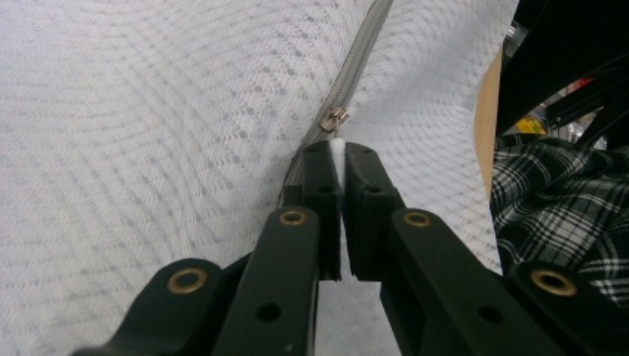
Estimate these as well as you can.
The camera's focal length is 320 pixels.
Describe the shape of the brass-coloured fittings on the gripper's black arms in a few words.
Round, like rings
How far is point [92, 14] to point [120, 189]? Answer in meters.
0.11 m
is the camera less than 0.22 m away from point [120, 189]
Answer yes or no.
yes
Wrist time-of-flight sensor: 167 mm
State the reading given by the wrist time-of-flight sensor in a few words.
167 mm
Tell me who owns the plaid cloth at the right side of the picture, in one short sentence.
I can't tell from the photo who owns the plaid cloth.
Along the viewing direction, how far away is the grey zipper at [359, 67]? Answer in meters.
0.14 m
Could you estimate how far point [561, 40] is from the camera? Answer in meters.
0.36 m
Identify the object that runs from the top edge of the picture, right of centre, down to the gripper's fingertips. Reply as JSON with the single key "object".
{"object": "zipper"}
